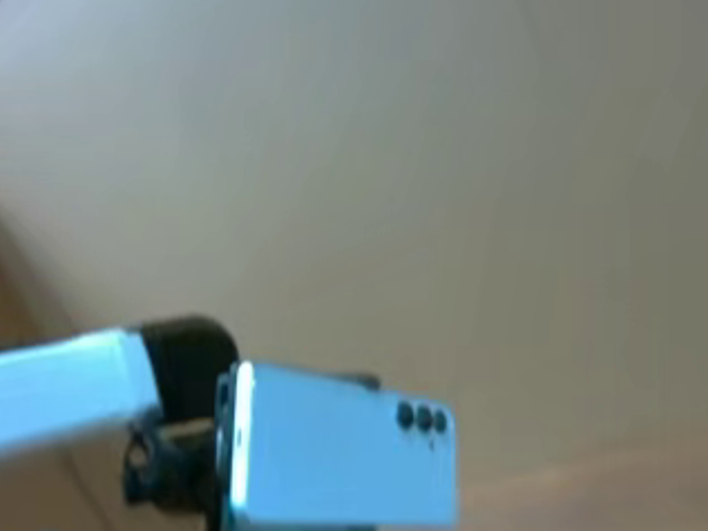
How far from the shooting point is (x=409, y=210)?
725mm

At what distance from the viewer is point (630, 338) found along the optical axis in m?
0.644

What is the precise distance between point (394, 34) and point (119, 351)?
1.252 feet

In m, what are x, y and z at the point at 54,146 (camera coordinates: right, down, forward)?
(-0.381, -0.151, 0.980)

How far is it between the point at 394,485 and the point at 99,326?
0.813 metres

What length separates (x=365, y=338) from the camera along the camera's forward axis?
32.05 inches

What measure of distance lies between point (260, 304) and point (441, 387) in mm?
247

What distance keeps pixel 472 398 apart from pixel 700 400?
23.4 cm

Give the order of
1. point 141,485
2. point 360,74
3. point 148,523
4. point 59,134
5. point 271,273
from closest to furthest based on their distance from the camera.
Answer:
point 141,485, point 360,74, point 271,273, point 59,134, point 148,523

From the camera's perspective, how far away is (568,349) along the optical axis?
684 millimetres

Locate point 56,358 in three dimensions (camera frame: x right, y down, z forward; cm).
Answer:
(-17.1, 5.5, 43.4)

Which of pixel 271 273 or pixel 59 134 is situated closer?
pixel 271 273

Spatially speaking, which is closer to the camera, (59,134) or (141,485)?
(141,485)

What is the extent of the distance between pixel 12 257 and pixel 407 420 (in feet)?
3.020

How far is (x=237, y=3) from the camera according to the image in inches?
29.50

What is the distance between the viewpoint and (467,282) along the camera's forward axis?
719mm

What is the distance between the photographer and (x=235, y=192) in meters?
0.841

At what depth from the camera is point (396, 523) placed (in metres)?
0.357

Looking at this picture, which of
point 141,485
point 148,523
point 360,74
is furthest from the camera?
point 148,523

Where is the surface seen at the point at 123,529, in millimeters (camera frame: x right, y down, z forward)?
(-329, 382, 1048)

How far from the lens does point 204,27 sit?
2.566ft

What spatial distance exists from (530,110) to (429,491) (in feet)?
1.217
